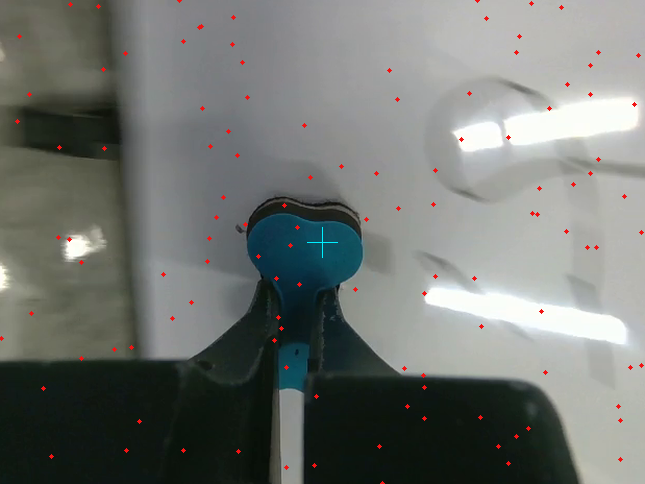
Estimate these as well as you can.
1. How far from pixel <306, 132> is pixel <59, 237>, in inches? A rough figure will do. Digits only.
4
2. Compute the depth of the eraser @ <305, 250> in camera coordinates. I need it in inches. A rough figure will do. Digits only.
5
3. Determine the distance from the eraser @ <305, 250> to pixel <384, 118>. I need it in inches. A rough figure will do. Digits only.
2
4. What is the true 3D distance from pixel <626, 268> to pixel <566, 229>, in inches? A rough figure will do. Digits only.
1
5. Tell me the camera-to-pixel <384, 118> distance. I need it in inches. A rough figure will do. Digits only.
5
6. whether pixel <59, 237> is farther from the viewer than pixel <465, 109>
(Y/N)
Y
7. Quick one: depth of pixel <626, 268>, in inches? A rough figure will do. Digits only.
6
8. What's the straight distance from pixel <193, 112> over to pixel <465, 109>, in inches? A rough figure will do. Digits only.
4
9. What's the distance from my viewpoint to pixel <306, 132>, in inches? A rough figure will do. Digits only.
5
